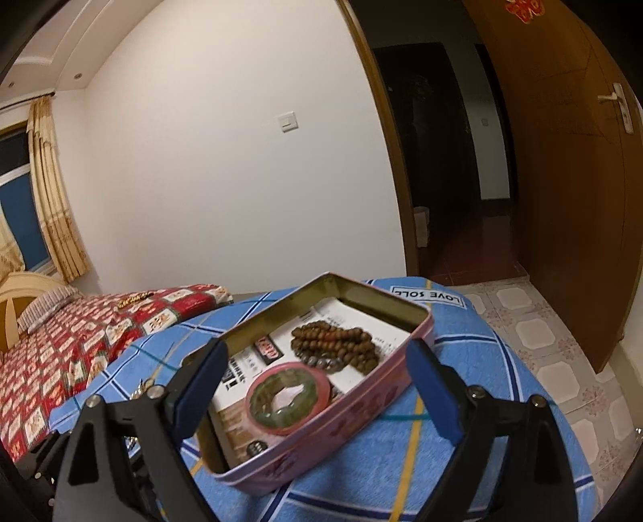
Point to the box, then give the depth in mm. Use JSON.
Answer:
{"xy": [322, 446], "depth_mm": 135}

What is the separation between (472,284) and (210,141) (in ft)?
5.802

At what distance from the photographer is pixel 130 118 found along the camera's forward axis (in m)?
1.196

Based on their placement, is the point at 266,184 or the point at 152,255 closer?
the point at 266,184

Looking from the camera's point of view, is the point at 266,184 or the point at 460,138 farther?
the point at 460,138

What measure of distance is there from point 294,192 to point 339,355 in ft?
3.816

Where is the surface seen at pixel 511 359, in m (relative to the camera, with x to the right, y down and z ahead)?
(0.169, 0.073, 0.151)

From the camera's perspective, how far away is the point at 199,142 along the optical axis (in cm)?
121.8

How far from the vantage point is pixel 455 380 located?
74 mm

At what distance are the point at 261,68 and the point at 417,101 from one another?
1913 millimetres

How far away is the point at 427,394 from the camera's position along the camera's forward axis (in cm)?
8.3

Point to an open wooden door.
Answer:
(563, 181)

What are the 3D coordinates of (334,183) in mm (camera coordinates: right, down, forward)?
(99, -455, 1180)

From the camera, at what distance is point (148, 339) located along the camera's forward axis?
0.334 m

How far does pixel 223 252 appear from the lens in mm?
1539

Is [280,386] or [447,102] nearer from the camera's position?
[280,386]

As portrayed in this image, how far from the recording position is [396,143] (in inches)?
39.58

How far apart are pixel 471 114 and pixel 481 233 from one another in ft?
4.610

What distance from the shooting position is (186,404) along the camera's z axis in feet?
0.219
